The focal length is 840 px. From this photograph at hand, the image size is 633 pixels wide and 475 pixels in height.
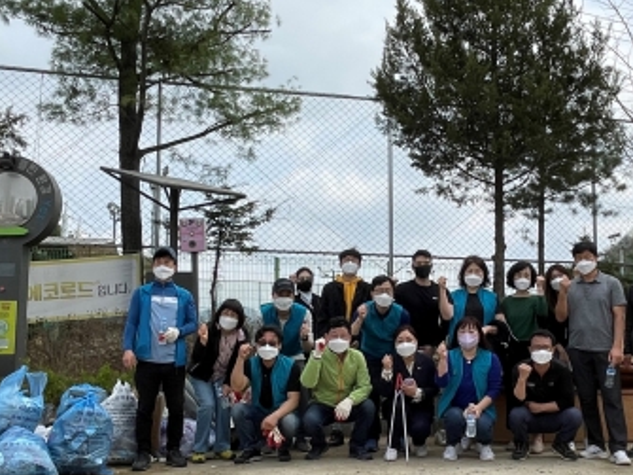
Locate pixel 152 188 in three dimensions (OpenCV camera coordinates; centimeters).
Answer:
(-206, -61, 1076)

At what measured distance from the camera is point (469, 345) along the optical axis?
6.97 meters

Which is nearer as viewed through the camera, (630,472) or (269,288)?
(630,472)

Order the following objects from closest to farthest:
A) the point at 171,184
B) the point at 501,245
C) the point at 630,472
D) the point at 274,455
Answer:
the point at 630,472 → the point at 274,455 → the point at 171,184 → the point at 501,245

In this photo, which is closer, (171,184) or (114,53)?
(171,184)

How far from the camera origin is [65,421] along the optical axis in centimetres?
638

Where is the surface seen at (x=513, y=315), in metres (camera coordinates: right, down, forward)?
(1.78, 0.70, 7.48)

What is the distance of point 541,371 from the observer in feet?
22.7

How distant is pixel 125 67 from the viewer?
11.1 metres

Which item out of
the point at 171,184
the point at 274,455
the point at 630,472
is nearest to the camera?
the point at 630,472

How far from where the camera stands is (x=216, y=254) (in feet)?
36.4

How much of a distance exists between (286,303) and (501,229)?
13.9 ft

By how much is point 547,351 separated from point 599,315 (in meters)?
0.62

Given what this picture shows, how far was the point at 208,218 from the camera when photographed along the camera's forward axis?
1126 centimetres

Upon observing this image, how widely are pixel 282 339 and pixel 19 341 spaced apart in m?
3.00

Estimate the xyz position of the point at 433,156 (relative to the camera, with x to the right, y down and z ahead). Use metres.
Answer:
(1.50, -1.03, 10.75)

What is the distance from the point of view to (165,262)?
24.0 ft

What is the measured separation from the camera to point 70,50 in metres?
11.3

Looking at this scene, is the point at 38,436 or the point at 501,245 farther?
the point at 501,245

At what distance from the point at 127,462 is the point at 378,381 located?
2.22 meters

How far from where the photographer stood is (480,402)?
6804 millimetres

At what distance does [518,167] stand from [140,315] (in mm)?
5423

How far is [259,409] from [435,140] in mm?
4794
